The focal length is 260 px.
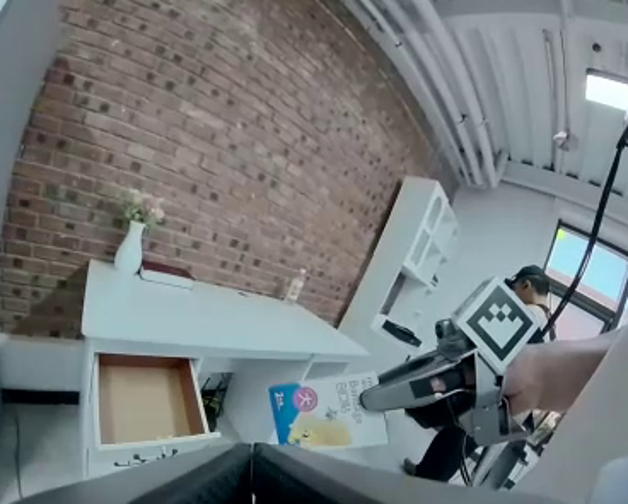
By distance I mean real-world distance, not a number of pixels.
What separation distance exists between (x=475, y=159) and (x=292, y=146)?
2.14m

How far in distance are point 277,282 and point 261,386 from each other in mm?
664

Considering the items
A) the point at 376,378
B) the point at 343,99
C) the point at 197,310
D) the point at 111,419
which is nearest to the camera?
the point at 376,378

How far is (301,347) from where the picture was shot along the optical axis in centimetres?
98.0

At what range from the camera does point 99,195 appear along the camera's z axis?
2.728 ft

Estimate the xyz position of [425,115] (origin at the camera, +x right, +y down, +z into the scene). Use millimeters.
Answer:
(1031, -1259, 2332)

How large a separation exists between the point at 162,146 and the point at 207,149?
20.2 centimetres

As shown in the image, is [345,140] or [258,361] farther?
[345,140]

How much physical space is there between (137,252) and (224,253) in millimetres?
480

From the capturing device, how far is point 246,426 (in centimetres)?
117.9

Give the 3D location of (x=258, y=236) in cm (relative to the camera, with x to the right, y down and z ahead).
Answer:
(-30.3, -9.1, 143.3)

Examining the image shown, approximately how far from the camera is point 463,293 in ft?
9.01

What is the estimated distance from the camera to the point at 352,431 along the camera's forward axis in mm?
250

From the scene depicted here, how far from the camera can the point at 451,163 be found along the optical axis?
9.693 feet

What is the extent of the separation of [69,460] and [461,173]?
4122 millimetres

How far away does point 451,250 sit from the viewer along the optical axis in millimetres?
2800

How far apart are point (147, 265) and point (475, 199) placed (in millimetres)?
3448

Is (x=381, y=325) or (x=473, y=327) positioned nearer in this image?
(x=473, y=327)

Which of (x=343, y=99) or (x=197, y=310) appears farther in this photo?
(x=343, y=99)

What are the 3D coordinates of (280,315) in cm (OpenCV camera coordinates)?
(-16.7, 32.3, 129.8)

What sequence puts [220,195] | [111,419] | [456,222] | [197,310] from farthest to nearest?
1. [456,222]
2. [220,195]
3. [197,310]
4. [111,419]

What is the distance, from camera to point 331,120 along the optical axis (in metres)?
1.59

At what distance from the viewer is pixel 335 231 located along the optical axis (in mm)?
1870
